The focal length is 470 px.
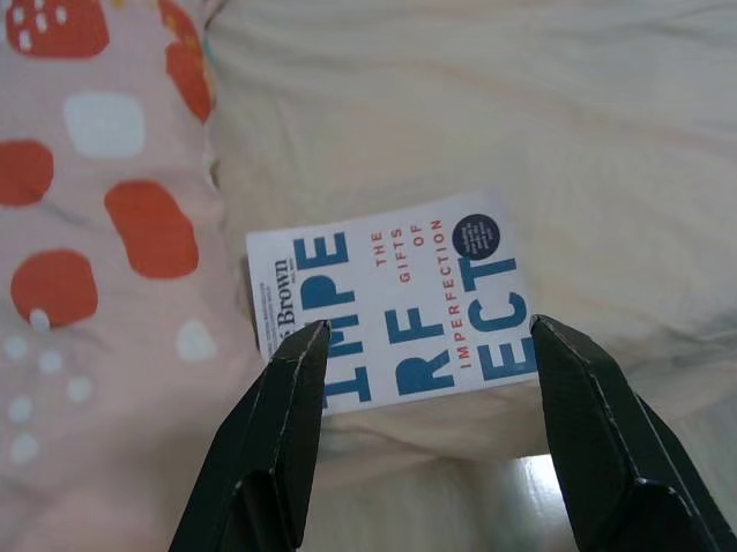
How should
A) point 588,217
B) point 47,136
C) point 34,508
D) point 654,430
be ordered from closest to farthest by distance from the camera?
point 654,430 < point 34,508 < point 47,136 < point 588,217

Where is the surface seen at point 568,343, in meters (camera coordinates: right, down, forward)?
(0.040, 0.013, 0.093)

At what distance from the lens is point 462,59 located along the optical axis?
17.58 inches

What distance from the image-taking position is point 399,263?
0.351 metres

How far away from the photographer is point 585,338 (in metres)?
0.094

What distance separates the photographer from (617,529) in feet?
0.236

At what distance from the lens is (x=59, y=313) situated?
25.3cm

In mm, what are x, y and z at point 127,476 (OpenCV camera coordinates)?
(-123, 102, 240)

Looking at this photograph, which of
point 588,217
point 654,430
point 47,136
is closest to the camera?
point 654,430

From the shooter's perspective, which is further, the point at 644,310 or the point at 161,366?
the point at 644,310

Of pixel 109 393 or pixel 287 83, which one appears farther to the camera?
pixel 287 83

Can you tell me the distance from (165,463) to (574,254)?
0.311 m

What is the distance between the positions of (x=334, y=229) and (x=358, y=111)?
0.459 ft

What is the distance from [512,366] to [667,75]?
0.306 m

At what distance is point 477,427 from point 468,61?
0.333 meters

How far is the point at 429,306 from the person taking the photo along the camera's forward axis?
341 millimetres

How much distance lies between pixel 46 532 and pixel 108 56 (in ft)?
0.947

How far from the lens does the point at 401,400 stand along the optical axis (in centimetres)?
32.7

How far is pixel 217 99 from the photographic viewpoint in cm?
46.0

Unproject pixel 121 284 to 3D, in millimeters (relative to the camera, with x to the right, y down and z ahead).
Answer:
(-139, 5, 267)

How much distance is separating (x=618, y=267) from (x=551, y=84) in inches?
7.18

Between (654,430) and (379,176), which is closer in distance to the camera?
(654,430)

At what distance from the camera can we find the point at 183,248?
0.290 m
